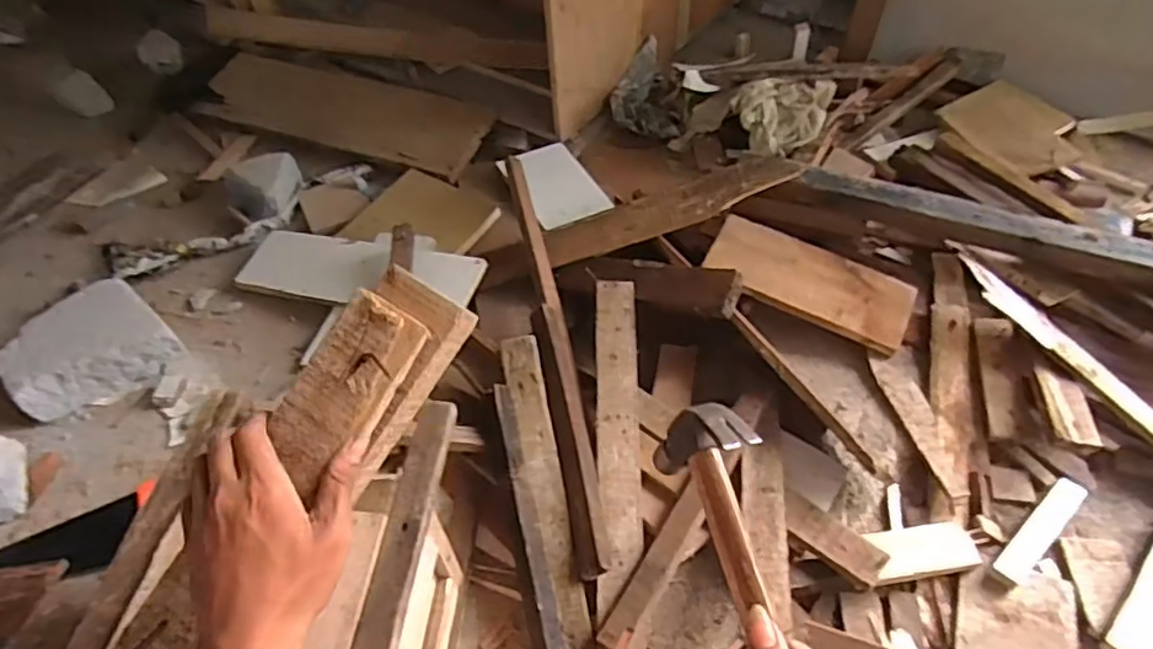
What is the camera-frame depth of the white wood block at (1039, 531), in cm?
80.7
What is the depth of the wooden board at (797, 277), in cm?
99.0
